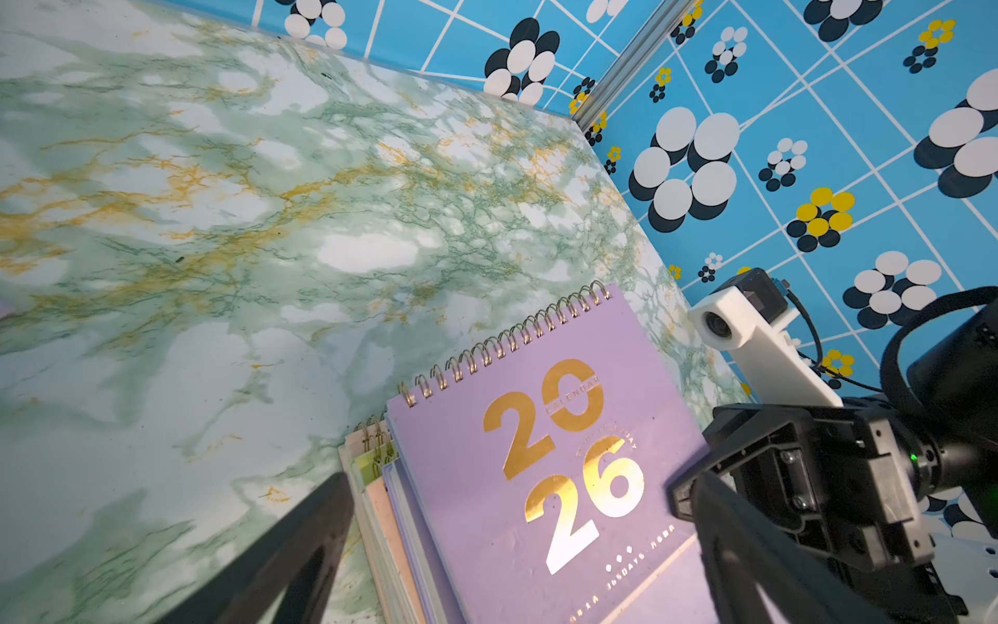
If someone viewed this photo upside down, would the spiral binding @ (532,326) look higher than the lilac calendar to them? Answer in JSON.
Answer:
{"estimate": "no"}
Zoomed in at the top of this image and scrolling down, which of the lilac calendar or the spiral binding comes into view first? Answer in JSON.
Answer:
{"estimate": "the spiral binding"}
